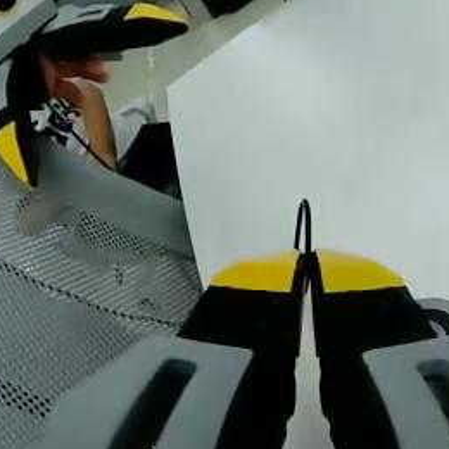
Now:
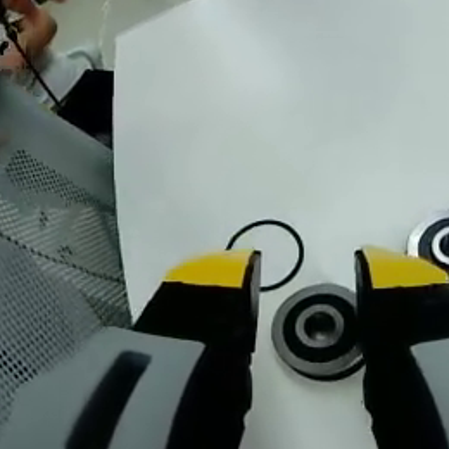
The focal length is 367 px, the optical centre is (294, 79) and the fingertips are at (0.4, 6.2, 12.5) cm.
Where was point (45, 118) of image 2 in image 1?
[107, 179]
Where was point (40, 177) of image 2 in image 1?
[111, 236]
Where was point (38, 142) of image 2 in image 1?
[104, 203]
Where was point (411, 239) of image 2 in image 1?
out of view
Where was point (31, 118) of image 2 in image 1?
[92, 181]
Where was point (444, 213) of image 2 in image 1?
out of view
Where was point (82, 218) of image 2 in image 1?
[161, 272]
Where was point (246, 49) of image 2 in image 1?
[296, 76]
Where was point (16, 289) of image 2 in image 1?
[98, 350]
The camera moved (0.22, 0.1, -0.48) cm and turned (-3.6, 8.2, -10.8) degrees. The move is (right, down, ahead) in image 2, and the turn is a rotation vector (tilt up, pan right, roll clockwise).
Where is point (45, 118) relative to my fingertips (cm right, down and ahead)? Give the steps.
Match in image 1: (107, 179)
Lens distortion: too large to triangulate
Estimated depth ≈ 25.0 cm
Right of the camera ≈ -20.4 cm
Down from the camera ≈ 3.1 cm
Offset = (right, down, depth) − fingertips = (-20.4, 3.1, 25.0) − (0.4, 6.2, 12.5) = (-20.8, -3.1, 12.5) cm
If I closed now, would that point be between the fingertips? no
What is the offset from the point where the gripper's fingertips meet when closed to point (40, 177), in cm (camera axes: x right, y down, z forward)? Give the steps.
Match in image 1: (111, 236)
Lens distortion: too large to triangulate
Estimated depth ≈ 22.9 cm
Right of the camera ≈ -19.8 cm
Down from the camera ≈ 7.6 cm
Offset = (right, down, depth) − fingertips = (-19.8, 7.6, 22.9) − (0.4, 6.2, 12.5) = (-20.2, 1.4, 10.4) cm
If I closed now, would that point be between the fingertips? no
